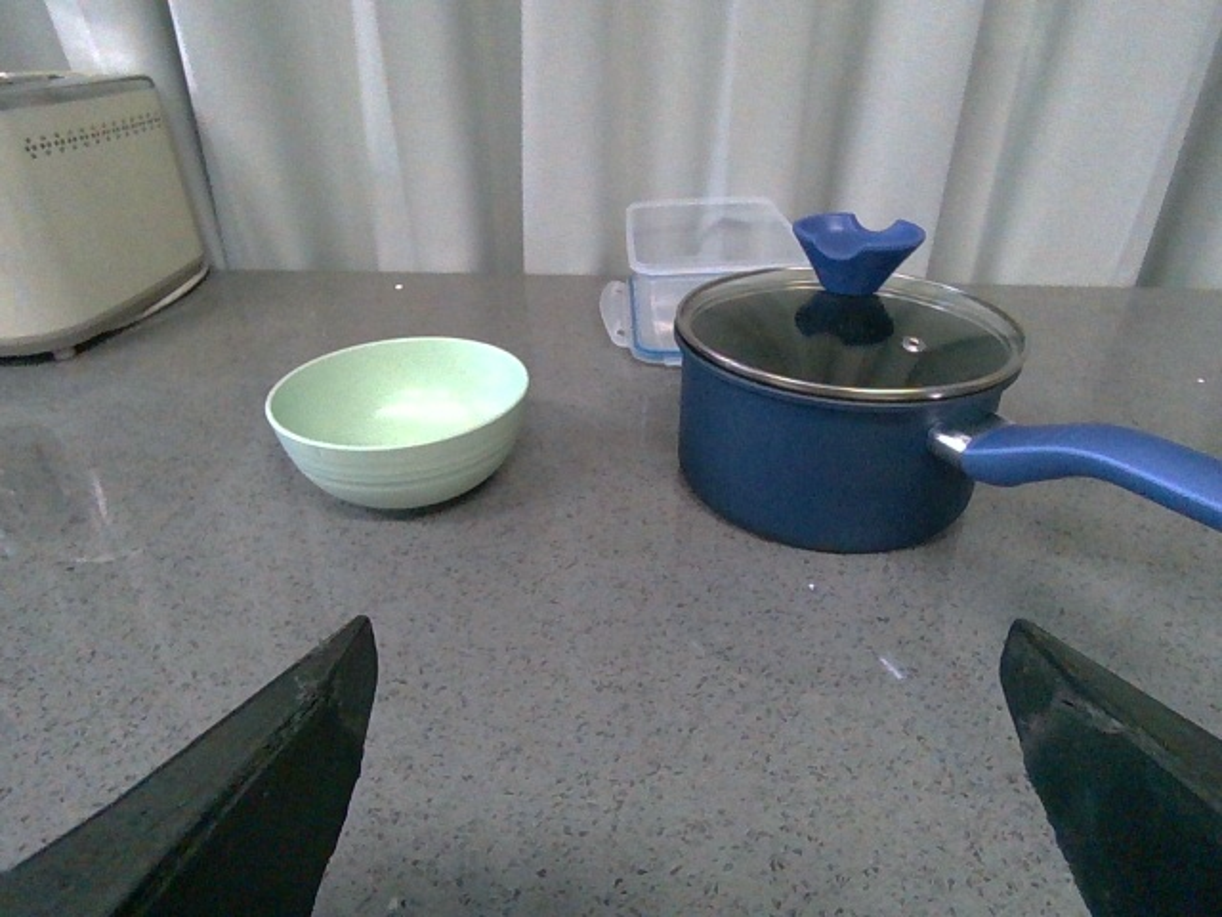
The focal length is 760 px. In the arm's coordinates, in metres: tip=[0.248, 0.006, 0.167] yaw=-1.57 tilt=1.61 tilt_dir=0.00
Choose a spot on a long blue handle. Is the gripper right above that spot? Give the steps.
Long blue handle: at (1165, 472)
Where the gripper would land: below the image
Gap right in the image: about 0.177 m
Gap up in the image: about 0.146 m
Image right, in the arm's axes = (cos(yaw), sin(yaw)) = (cos(-1.57), sin(-1.57)) = (0.001, -1.000)
Image up, in the arm's axes = (-sin(yaw), cos(yaw)) = (1.000, 0.001)
Move = gap right * image right + gap up * image up = 0.177 * (0.001, -1.000) + 0.146 * (1.000, 0.001) = (0.146, -0.177) m
Target = tip + move = (0.248, 0.006) + (0.146, -0.177) = (0.394, -0.171) m
Length of the move = sqrt(0.146^2 + (-0.177)^2) = 0.229 m
Lined up (within 0.02 m)? 0.229 >= 0.02, so no
